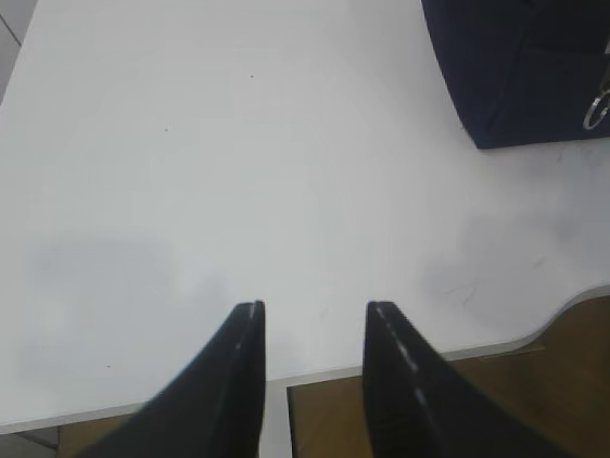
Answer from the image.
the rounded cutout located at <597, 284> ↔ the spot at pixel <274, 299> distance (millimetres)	206
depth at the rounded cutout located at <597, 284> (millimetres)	338
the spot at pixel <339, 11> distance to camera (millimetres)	530
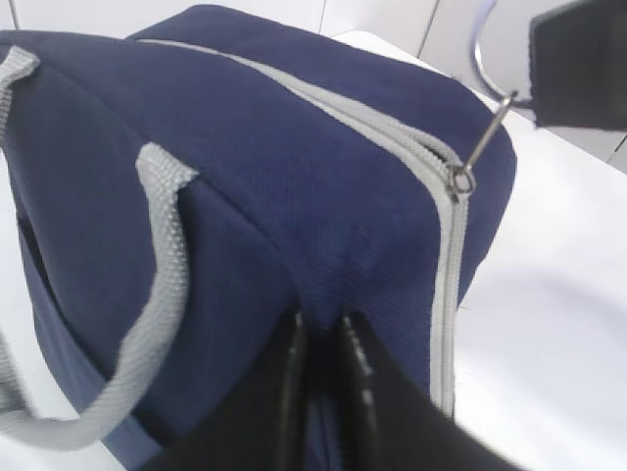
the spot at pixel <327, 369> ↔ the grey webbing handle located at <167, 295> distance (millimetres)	49
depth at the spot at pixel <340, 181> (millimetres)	117
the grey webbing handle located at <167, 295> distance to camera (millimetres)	127
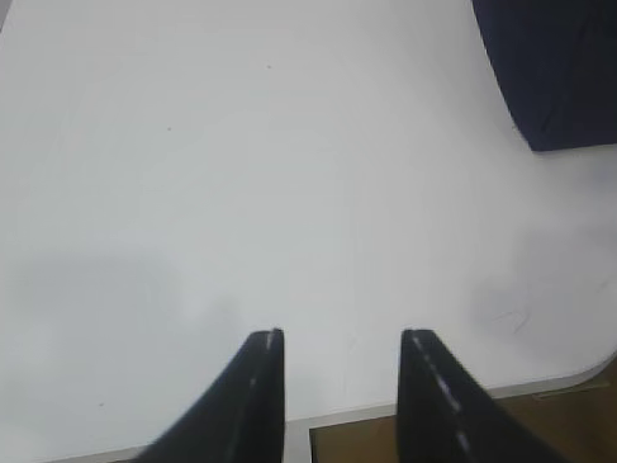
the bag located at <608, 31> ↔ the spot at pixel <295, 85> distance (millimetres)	239
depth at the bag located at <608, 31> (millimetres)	307
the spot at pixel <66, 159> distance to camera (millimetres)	484
